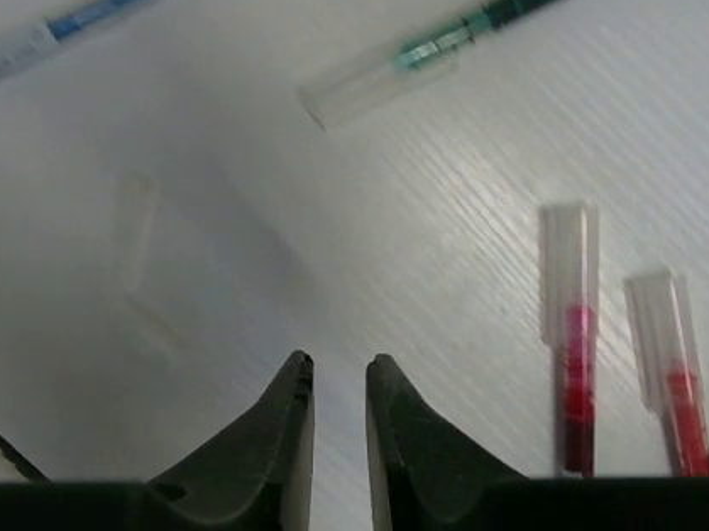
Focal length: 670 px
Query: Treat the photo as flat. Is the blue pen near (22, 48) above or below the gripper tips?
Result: above
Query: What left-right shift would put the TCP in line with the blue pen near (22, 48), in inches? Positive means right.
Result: -3.7
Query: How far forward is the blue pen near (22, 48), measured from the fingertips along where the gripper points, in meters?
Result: 0.098
